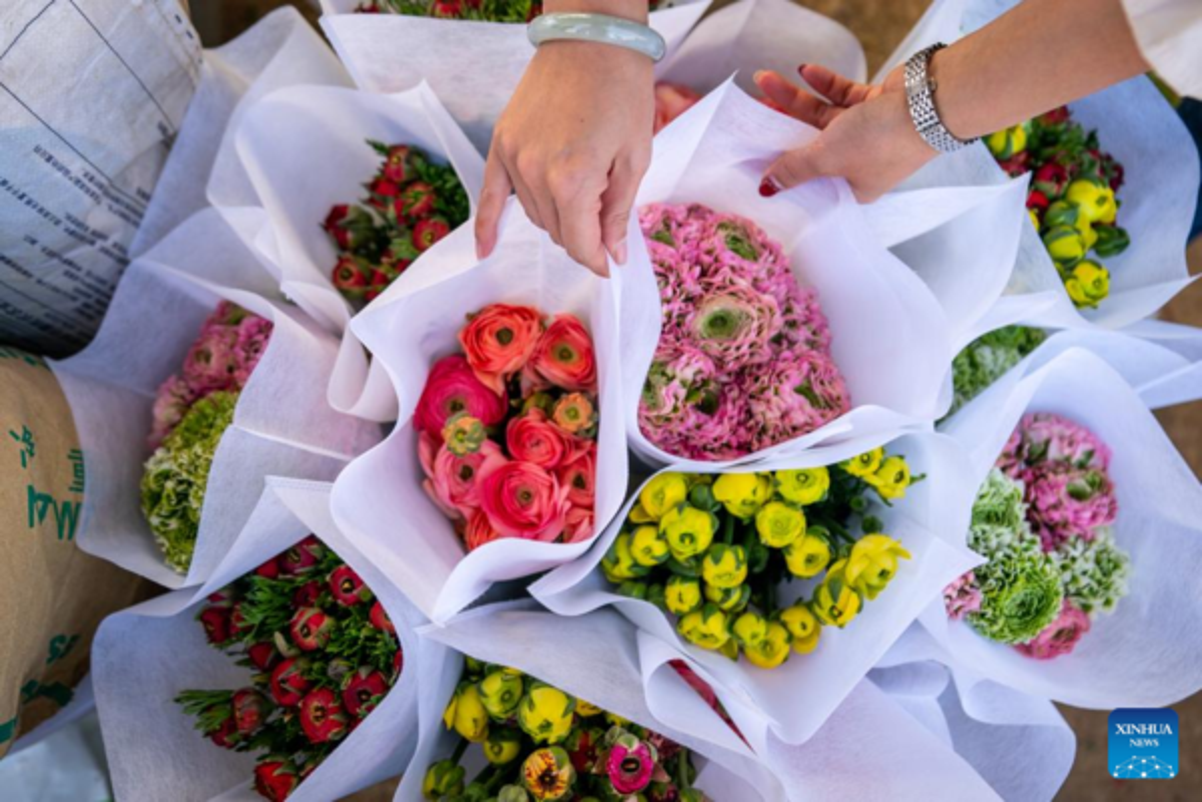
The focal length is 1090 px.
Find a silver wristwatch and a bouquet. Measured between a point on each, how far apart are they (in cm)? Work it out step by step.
Silver wristwatch: at (928, 103), depth ≈ 68.7 cm
Bouquet: at (762, 552), depth ≈ 74.1 cm
Difference in the image plane ≈ 30.5 cm
Depth difference = 74.1 − 68.7 = 5.4 cm
Distance = √(difference in the image plane² + depth difference²) = √(30.5² + 5.4²) = 31.0 cm
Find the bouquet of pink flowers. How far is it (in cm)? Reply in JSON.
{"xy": [197, 426], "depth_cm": 80.4}
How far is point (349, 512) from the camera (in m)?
0.68
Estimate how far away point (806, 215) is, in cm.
76.4
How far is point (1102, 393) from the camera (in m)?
0.82
